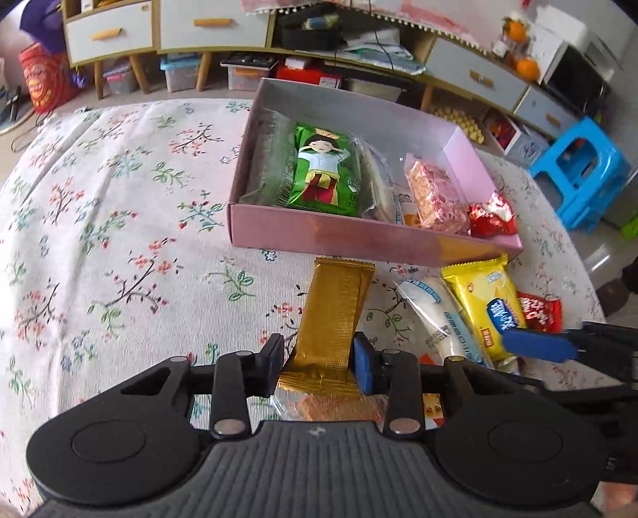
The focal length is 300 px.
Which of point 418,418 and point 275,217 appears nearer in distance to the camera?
point 418,418

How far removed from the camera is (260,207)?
0.175 metres

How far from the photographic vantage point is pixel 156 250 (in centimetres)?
19.4

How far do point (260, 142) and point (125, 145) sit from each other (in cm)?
15.2

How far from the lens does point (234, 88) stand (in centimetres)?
90.0

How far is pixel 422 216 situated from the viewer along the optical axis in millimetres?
238

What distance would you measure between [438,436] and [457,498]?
0.055 feet

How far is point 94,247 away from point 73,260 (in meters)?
0.021

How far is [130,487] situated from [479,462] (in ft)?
0.223

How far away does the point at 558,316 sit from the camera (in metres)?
0.206

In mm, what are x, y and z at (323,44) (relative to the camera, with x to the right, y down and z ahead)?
(22, -719, 740)

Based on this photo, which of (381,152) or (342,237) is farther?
(381,152)

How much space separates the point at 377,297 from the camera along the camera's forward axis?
0.705ft

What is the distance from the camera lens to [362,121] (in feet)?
1.044

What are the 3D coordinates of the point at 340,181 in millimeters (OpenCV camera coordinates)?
(17, -63, 201)

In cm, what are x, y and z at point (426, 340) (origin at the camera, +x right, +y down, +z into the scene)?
(8.0, 5.1, 20.3)

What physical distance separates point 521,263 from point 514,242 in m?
0.066

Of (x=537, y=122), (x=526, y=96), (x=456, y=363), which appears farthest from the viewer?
(x=537, y=122)

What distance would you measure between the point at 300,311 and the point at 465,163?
26.8cm

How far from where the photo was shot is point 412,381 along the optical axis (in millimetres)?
79

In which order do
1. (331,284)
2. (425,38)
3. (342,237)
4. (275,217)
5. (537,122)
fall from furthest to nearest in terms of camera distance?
(537,122) > (425,38) > (342,237) > (275,217) > (331,284)

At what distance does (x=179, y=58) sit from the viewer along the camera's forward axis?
76.1 cm
